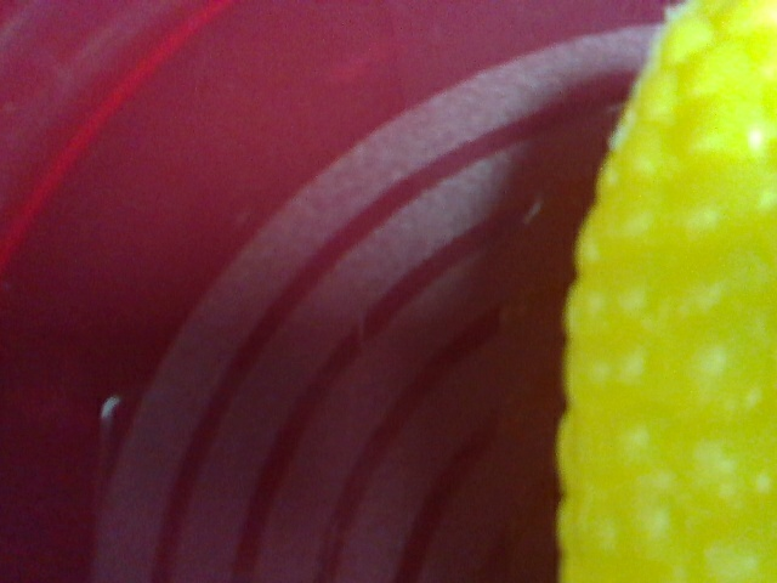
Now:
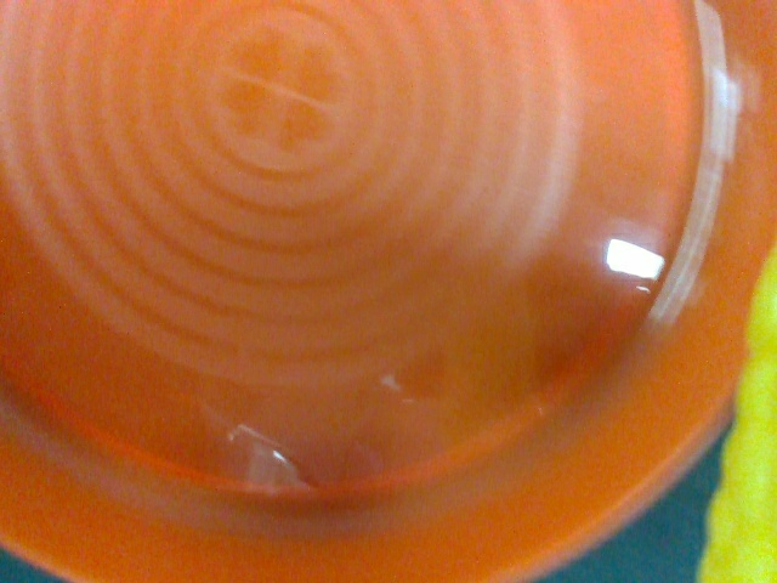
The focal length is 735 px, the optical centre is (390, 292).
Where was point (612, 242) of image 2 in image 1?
out of view
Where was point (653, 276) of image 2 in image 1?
out of view
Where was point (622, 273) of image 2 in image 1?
out of view
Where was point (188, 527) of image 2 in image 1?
out of view
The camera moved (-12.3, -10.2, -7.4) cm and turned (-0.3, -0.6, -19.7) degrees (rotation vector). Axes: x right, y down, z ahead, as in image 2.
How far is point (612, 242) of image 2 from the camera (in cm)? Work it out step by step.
Match in image 1: out of view, so can't triangulate
Depth ≈ 14.1 cm
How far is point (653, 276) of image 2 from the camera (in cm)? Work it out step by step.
Match in image 1: out of view, so can't triangulate
Depth ≈ 14.0 cm
